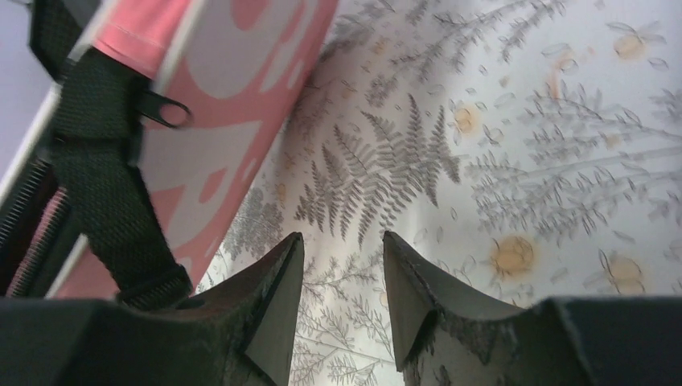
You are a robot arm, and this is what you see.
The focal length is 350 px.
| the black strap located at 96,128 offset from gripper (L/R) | Left by 6.8 centimetres. |
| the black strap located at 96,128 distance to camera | 9.5 centimetres. |
